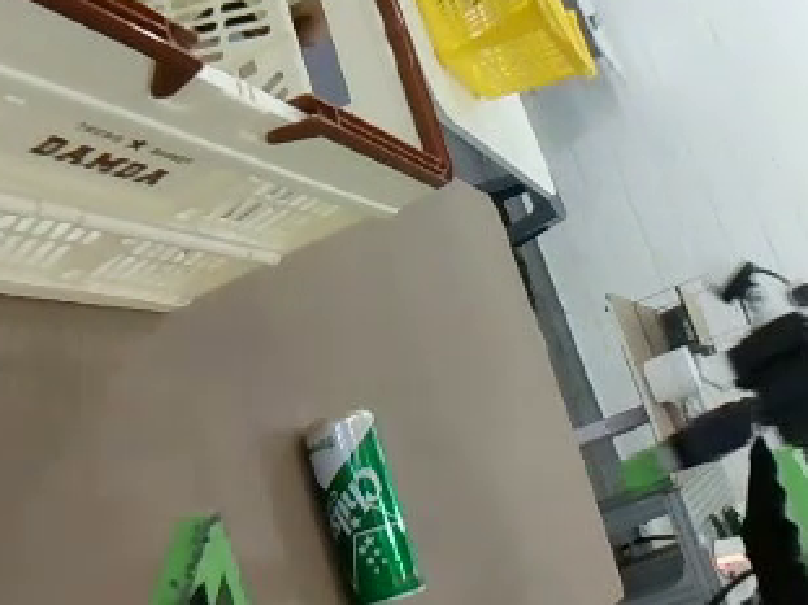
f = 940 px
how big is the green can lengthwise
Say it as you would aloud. thirteen centimetres
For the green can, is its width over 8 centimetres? nope
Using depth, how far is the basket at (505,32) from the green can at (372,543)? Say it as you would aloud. ninety-nine centimetres
